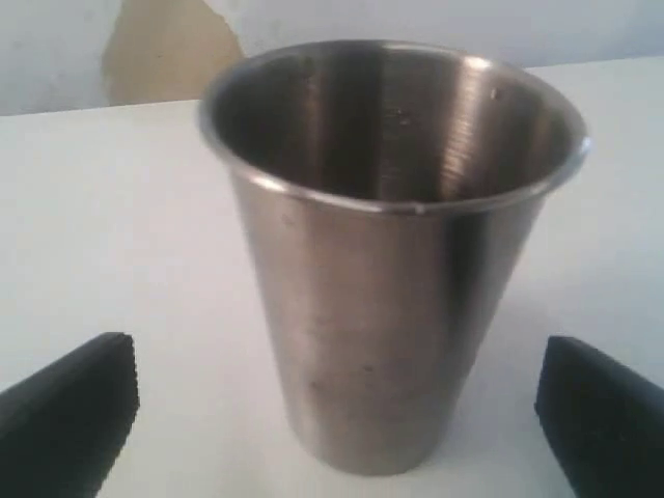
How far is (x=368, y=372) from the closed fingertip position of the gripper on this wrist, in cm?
2.1

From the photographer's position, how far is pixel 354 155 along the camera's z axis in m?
0.181

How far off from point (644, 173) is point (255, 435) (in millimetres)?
327

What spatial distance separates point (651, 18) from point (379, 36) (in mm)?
298

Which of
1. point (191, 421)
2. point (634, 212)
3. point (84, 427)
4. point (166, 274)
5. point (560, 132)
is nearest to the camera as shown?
point (84, 427)

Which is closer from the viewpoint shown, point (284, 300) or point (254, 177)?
point (254, 177)

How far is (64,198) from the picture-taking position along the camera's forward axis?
1.070 ft

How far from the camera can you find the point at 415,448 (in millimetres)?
177

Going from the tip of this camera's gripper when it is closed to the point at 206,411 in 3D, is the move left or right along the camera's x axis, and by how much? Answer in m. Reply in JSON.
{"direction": "left", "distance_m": 0.051}

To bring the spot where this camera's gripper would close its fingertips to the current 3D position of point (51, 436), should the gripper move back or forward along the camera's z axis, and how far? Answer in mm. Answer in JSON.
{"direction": "back", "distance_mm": 33}

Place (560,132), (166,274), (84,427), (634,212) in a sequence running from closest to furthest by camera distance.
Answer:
1. (84,427)
2. (560,132)
3. (166,274)
4. (634,212)

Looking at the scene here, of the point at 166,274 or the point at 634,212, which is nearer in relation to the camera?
the point at 166,274

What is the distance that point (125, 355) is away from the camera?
0.367ft

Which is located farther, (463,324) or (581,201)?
(581,201)

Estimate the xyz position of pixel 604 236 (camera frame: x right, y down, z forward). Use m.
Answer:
(0.163, 0.006, 0.308)

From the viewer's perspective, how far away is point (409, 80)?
16.5cm

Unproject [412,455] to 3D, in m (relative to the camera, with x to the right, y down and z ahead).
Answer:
(0.029, 0.080, 0.180)

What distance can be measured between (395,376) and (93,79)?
1.331ft

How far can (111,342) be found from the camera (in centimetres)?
10.7

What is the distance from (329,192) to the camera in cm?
18.3

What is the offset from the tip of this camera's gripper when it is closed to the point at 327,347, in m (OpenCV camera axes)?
(-0.003, 0.000, 0.014)

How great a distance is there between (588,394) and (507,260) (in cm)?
3.5

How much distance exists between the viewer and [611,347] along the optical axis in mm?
238

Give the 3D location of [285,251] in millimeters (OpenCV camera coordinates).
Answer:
(-10, 6, 115)

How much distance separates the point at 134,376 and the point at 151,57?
1.260 ft

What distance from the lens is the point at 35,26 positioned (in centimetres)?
40.1

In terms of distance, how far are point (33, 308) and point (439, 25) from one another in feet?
1.378
